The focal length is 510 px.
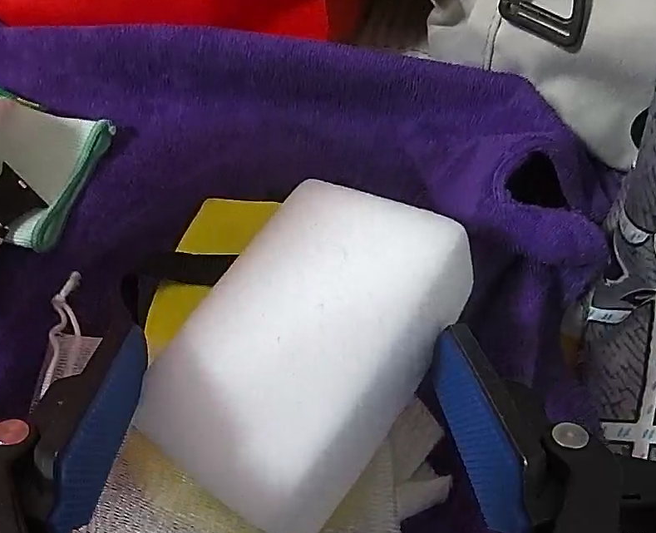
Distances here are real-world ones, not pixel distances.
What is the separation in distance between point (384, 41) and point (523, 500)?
228mm

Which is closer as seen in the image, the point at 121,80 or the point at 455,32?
the point at 455,32

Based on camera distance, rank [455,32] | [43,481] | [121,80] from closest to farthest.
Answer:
[43,481] < [455,32] < [121,80]

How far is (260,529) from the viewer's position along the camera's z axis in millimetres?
106

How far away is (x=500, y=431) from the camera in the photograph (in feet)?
0.26

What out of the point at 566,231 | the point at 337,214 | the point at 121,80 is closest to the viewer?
the point at 337,214

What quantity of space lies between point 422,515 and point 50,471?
0.10 metres

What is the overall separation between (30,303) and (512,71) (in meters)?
0.21

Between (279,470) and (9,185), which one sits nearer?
(279,470)

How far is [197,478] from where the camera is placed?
0.11 metres

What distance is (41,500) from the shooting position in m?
0.06

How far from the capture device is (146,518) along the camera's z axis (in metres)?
0.11

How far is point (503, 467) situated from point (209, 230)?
0.12 m

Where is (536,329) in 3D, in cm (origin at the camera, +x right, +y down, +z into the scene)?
(6.0, 1.9, 14.0)

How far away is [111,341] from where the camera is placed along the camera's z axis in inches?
4.14

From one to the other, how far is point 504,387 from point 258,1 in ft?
0.59

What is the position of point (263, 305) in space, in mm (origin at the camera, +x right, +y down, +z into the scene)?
(-14, 9, 111)

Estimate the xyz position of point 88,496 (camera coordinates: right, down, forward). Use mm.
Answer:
(-39, 40, 73)

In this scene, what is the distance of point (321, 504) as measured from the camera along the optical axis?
9.9 cm

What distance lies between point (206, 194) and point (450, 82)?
0.11 meters

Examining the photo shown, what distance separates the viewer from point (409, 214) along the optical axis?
0.11 metres

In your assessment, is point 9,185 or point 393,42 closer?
point 9,185

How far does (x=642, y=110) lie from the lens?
0.16 metres
